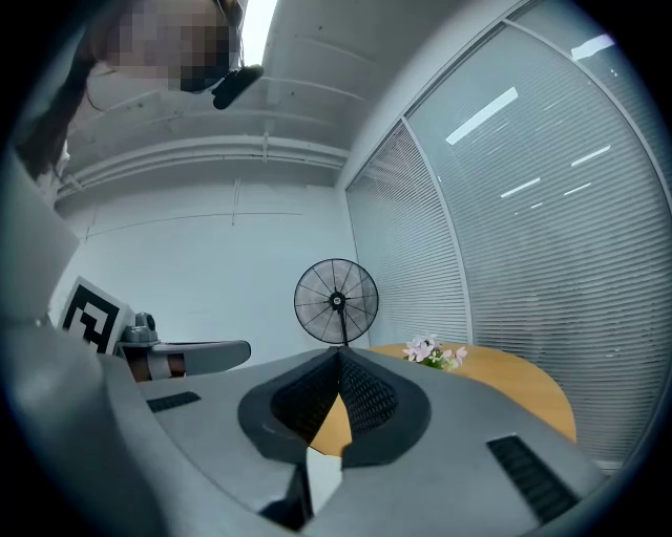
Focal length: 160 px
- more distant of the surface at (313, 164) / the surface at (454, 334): The surface at (313, 164)
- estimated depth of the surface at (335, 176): 2.10 m
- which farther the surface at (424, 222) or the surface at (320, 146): The surface at (320, 146)
